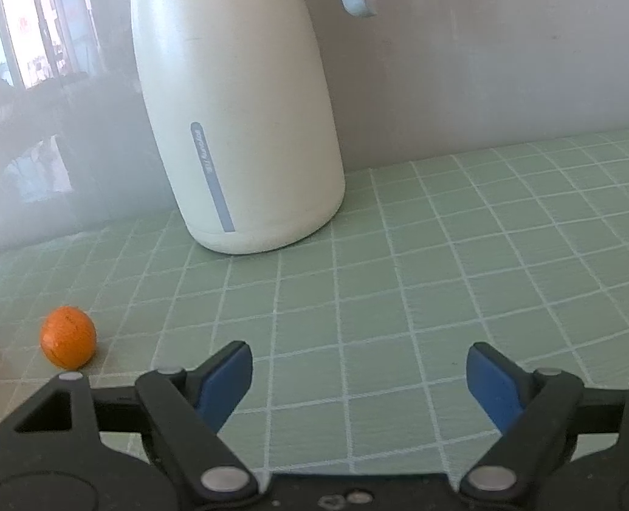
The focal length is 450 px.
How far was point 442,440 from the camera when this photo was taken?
172 mm

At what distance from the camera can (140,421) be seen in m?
0.087

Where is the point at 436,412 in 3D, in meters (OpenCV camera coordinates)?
(0.052, 0.069, 0.185)

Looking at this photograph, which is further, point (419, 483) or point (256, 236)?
point (256, 236)

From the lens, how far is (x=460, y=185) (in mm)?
339

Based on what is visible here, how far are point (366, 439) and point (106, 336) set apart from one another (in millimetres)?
191

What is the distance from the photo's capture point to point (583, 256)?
240 millimetres

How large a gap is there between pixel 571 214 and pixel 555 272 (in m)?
0.066

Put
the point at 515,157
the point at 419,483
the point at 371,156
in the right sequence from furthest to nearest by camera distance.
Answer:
the point at 371,156 → the point at 515,157 → the point at 419,483

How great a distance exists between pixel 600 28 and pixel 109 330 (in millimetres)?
490

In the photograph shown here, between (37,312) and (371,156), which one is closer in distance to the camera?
(37,312)

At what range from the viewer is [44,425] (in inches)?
2.88

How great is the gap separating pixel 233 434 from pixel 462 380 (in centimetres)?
10.9

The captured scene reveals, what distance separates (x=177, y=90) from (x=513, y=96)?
0.972 feet

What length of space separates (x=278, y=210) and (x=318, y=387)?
0.131 metres

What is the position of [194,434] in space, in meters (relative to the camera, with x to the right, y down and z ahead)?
(-0.021, 0.030, 0.070)

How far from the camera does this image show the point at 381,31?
35.1 centimetres

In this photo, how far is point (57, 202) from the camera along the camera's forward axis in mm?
449

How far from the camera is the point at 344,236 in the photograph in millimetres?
316

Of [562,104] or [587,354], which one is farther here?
[562,104]

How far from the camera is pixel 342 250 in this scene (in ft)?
0.987

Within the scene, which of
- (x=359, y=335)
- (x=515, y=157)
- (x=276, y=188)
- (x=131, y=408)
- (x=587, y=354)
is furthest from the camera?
(x=515, y=157)

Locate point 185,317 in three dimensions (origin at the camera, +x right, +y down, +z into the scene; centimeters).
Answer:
(-8.3, 3.9, 27.9)
